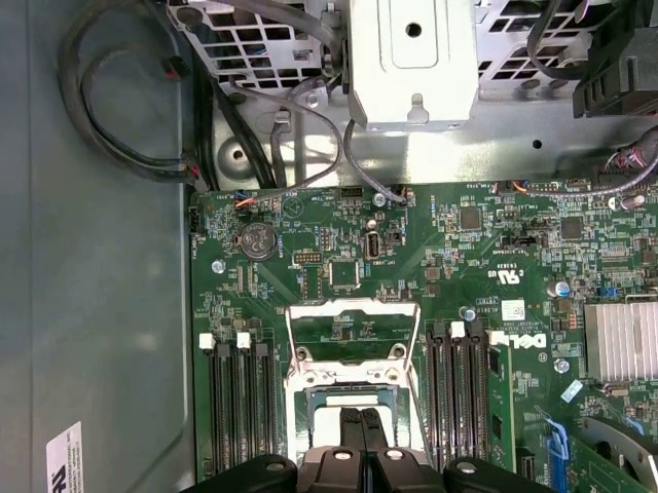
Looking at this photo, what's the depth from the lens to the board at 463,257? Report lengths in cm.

23.4 centimeters

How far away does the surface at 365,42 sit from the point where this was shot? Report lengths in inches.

6.1 inches

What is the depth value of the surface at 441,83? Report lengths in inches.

6.1 inches

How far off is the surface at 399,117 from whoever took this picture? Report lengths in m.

0.155 meters

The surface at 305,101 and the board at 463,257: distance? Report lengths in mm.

133 millimeters

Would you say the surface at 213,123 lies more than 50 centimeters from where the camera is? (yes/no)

no

